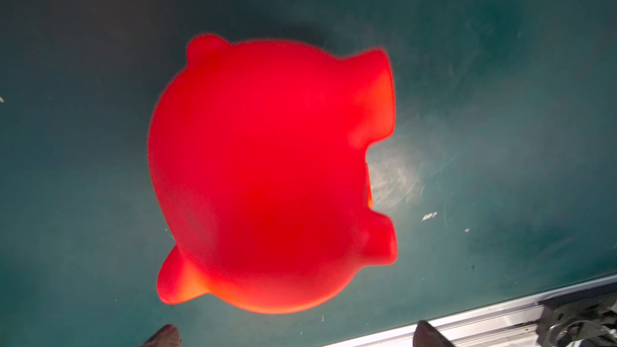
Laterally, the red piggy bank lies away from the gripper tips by 0.8 cm to the left.
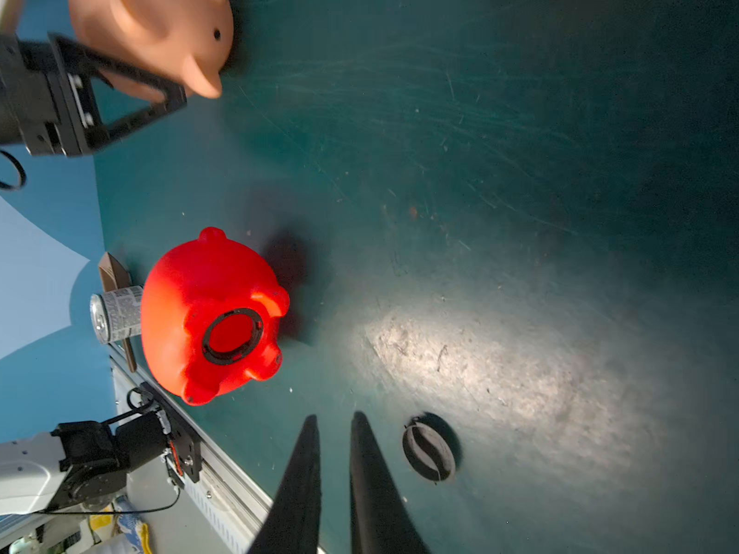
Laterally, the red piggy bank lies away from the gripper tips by 7.4 cm to the left.
